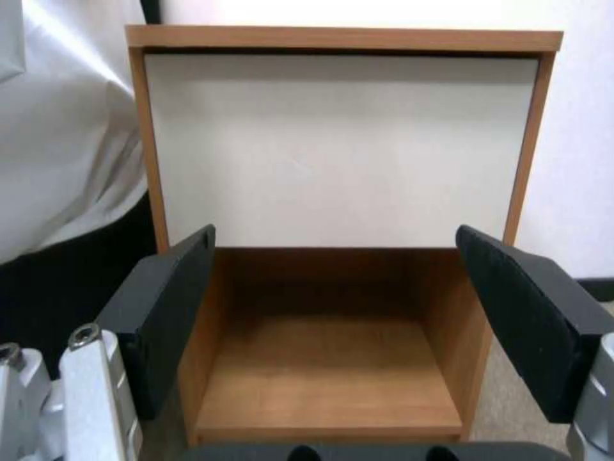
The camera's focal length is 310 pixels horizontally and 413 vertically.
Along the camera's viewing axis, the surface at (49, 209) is 268 millimetres out.
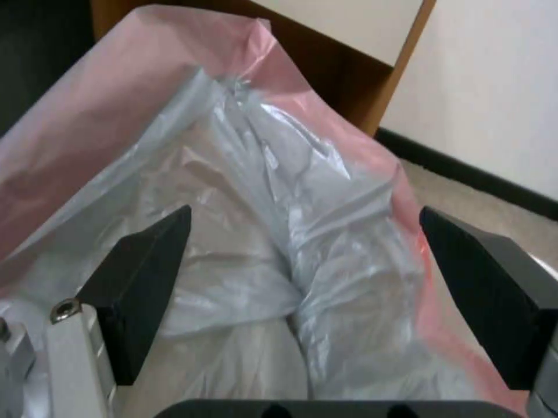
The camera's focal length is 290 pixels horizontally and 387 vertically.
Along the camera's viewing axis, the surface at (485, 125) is 743 millimetres out.
